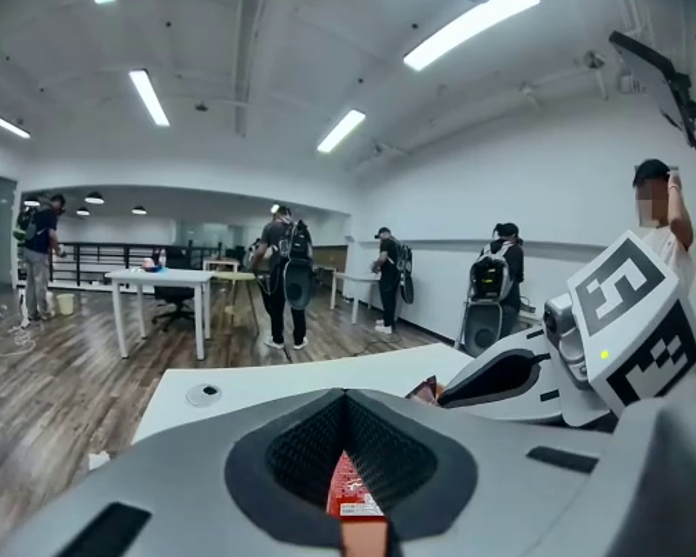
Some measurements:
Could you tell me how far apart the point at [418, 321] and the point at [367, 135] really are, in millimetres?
Just about 3276 mm.
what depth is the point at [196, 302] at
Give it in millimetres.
Close to 1464 mm.
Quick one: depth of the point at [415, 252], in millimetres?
The depth is 3383 mm.
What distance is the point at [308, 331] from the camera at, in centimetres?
261.4 cm from the camera.
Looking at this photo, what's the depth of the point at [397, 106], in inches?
I'd say 98.7 in.
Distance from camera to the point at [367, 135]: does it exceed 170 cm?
yes
